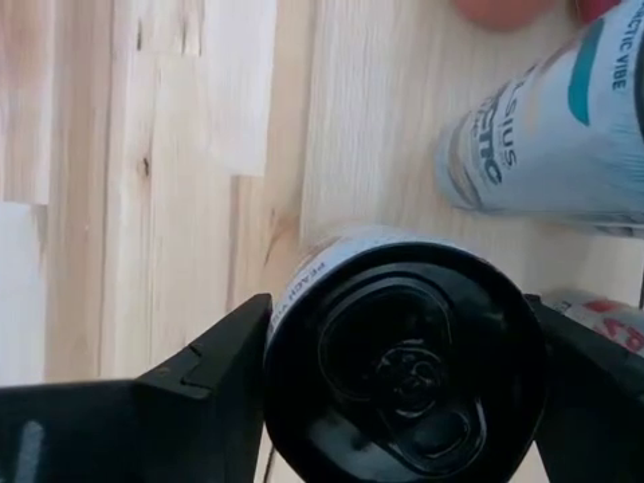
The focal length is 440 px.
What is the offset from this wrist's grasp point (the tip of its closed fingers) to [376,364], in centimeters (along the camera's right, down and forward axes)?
(-0.8, 0.4, -2.6)

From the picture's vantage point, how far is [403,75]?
0.704ft

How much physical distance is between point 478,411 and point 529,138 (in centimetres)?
7.5

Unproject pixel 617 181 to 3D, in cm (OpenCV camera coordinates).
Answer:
(6.2, -1.2, 8.6)

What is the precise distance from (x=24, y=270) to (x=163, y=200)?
9.2 centimetres

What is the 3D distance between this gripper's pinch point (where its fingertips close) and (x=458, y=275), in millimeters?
31

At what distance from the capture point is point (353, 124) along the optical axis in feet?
0.717

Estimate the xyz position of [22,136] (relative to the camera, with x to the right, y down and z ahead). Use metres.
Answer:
(-0.173, -0.061, 0.264)

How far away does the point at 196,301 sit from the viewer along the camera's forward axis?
27.1 cm

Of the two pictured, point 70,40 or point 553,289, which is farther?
point 70,40

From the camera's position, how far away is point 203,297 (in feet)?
0.888

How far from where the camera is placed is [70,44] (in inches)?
10.20

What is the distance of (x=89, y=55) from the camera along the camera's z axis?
25.9 centimetres

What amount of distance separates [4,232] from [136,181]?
0.272ft

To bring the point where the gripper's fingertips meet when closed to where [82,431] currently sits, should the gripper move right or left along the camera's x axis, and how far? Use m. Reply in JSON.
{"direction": "left", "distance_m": 0.040}

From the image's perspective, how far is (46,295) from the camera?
272 mm

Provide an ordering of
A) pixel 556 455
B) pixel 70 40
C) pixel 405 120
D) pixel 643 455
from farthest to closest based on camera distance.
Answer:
pixel 70 40 → pixel 405 120 → pixel 556 455 → pixel 643 455

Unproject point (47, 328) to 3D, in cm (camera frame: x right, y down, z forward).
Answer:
(-16.5, 5.2, 27.3)

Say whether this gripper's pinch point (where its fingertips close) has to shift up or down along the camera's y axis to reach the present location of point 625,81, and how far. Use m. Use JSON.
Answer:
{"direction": "up", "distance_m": 0.049}

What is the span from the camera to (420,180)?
219 millimetres

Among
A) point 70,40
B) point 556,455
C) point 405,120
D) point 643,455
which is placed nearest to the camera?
point 643,455

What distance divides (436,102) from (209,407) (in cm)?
19.3

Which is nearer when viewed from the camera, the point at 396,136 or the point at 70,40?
the point at 396,136

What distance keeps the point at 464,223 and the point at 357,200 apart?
0.186 ft

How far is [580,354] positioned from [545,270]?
0.169 meters

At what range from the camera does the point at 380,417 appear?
0.082 metres

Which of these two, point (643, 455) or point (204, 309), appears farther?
point (204, 309)
